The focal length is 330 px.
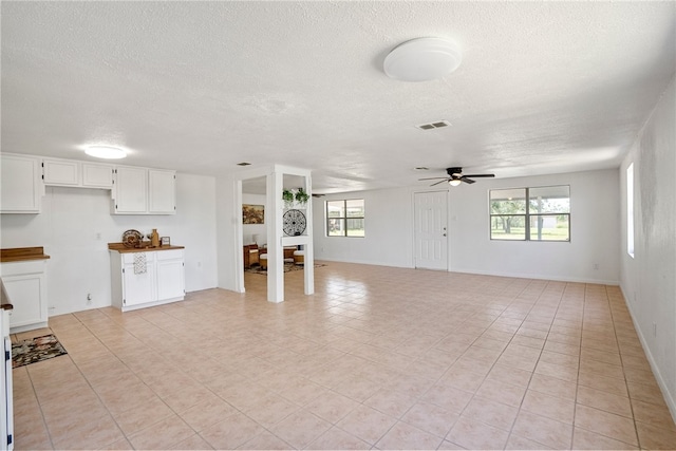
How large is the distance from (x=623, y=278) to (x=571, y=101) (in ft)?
14.4

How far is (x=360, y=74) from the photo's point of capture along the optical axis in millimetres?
2039

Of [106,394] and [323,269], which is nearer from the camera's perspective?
[106,394]

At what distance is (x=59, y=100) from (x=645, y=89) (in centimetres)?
414

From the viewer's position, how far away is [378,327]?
157 inches

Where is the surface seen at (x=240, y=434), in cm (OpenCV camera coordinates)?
(-60, 128, 204)

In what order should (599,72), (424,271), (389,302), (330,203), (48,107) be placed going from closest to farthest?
(599,72), (48,107), (389,302), (424,271), (330,203)

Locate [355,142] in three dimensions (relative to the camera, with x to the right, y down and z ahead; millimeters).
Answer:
(196, -940, 3738)

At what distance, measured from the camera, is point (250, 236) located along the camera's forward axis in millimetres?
9953

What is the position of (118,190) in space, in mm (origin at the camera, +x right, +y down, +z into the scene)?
(-3322, -528, 5031)

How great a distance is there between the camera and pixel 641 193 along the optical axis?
10.9 feet

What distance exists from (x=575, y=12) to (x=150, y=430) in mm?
3194

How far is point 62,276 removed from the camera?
4.76 meters

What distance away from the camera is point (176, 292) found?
536 cm

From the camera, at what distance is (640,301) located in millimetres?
3494

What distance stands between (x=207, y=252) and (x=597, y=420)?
6.02 meters

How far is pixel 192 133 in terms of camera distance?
10.9 feet

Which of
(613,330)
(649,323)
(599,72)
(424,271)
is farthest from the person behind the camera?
(424,271)

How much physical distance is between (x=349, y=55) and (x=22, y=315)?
4.92 metres

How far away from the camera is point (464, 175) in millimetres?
5941

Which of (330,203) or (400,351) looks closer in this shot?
(400,351)

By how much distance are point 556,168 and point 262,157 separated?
5.06 m

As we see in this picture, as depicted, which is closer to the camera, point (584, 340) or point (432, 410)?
point (432, 410)
